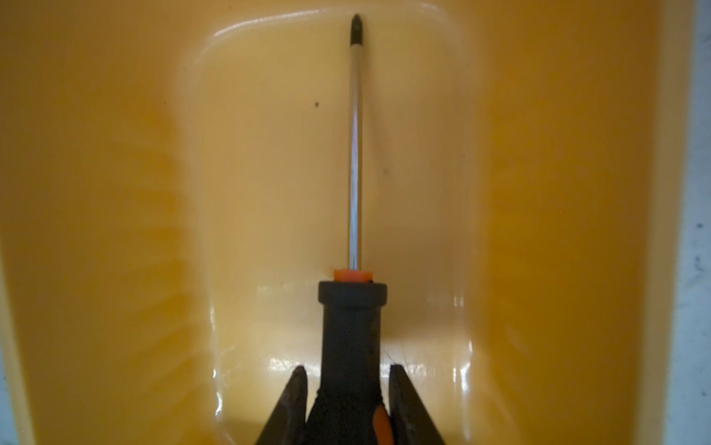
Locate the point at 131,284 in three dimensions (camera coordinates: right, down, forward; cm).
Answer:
(-9.3, 2.4, 10.2)

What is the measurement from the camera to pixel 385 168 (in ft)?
0.38

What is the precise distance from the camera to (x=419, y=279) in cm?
11.9

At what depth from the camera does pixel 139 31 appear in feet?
0.31

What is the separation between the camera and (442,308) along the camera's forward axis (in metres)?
0.12

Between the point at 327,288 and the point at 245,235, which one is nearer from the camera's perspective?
the point at 327,288

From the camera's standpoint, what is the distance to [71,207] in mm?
86

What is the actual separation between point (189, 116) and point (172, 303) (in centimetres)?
8.2

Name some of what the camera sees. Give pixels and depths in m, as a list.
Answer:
- screwdriver (354, 172): 0.104 m
- bin (111, 192): 0.096 m

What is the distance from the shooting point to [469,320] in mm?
118

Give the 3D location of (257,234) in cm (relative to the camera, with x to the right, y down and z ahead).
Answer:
(-4.7, 0.5, 12.1)

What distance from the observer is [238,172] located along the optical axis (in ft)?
0.39

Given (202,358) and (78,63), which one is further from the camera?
(202,358)

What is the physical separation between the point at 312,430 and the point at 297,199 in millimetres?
83

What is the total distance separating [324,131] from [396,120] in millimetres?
32

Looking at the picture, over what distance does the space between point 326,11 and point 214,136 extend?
0.233 ft

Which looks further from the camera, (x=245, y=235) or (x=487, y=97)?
(x=245, y=235)

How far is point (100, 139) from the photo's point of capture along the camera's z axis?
9.2 centimetres
